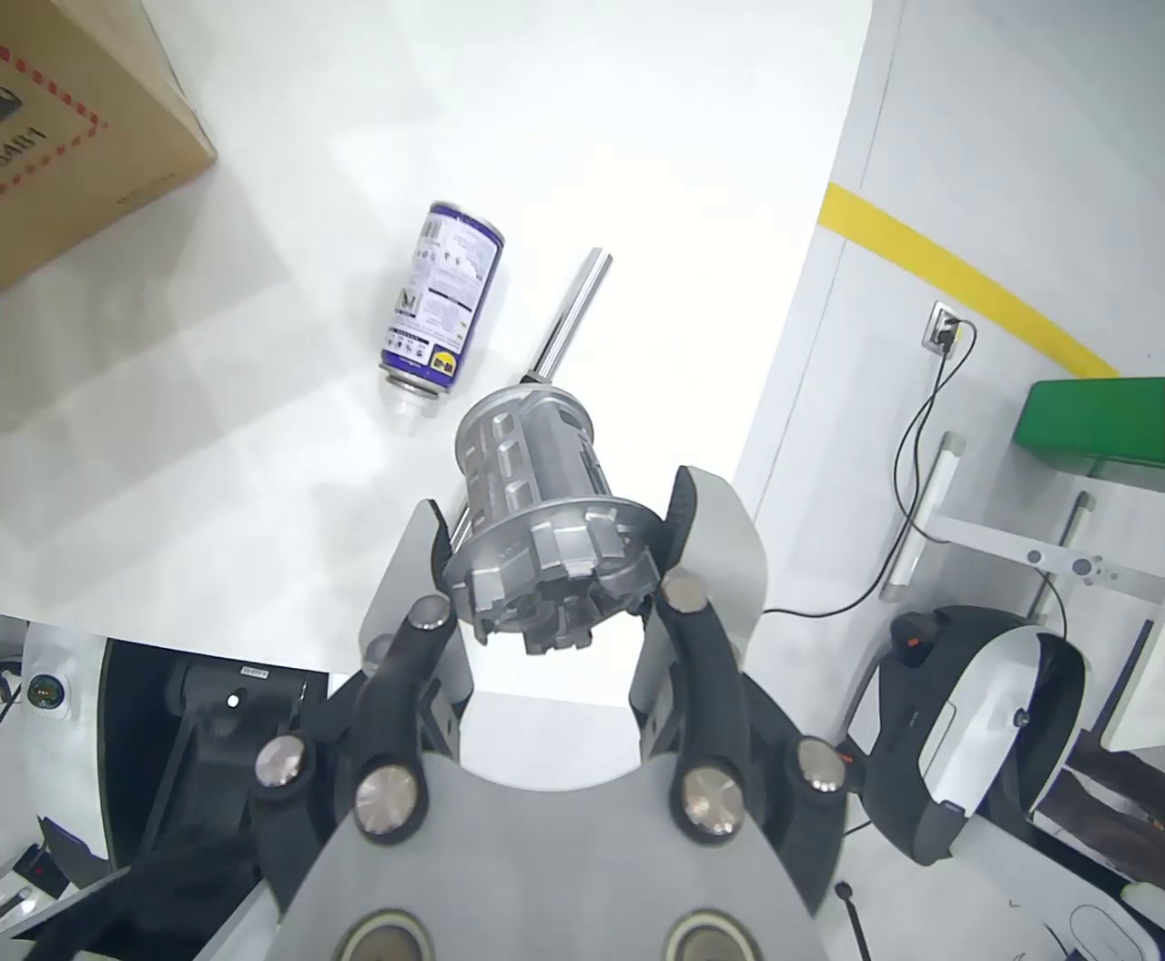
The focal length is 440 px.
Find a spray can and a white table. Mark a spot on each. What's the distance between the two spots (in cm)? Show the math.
Spray can: pixel (443, 292), depth ≈ 24.1 cm
White table: pixel (546, 119), depth ≈ 27.2 cm
Offset across the image ≈ 14.1 cm
Depth offset = 27.2 − 24.1 = 3.1 cm
Straight-line distance = √(offset across the image² + depth offset²) = √(14.1² + 3.1²) = 14.4 cm
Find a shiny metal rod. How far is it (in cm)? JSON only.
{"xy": [572, 313], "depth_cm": 29.2}
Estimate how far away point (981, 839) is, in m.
0.96
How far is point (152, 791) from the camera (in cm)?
54.6
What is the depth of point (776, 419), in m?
1.05
